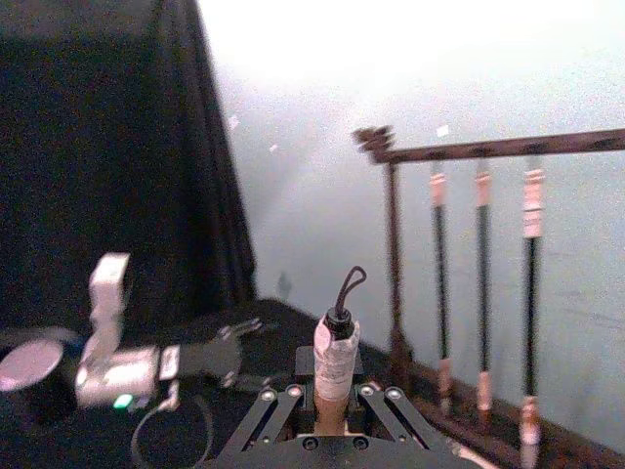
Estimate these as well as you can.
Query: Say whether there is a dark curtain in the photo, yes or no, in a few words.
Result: Yes, there is one.
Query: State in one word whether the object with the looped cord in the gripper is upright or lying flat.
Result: Upright
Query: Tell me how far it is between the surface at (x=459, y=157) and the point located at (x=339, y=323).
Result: 26.9 cm
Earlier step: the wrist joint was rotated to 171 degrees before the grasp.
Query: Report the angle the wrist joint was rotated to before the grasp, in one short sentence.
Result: The wrist joint was rotated to 171 degrees.
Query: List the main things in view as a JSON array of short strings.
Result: ["black curtain", "pale wall", "robot arm", "gripper", "wrapped handle with a cord loop", "rack", "hanging rods"]
